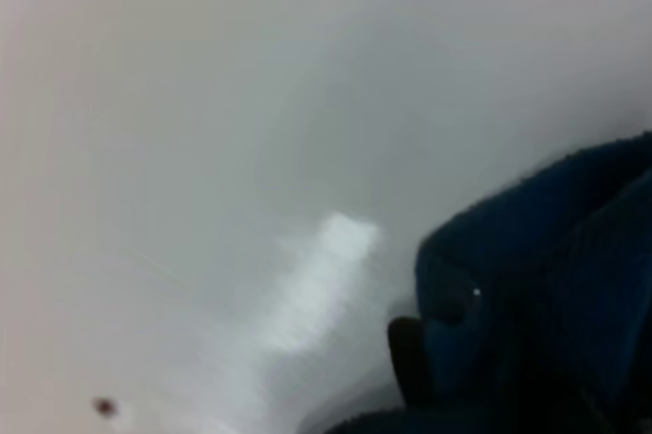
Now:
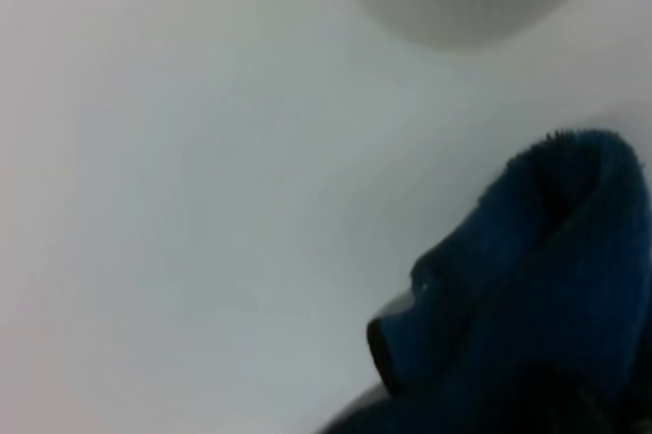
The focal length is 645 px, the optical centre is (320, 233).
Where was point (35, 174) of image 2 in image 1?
out of view
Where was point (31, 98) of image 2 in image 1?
out of view
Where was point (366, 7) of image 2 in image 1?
out of view
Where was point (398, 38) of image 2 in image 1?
out of view
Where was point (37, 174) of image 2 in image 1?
out of view
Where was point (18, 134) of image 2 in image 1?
out of view
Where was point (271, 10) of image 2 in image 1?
out of view
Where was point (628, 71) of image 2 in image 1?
out of view
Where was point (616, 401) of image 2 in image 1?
on the gripper
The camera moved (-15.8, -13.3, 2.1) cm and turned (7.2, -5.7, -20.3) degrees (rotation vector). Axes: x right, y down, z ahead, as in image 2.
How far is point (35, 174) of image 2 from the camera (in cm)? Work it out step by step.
Same point in image 1: out of view, so can't triangulate
Depth ~ 15.6 cm
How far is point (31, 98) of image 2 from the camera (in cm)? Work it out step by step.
Same point in image 1: out of view, so can't triangulate
Depth ~ 15.8 cm
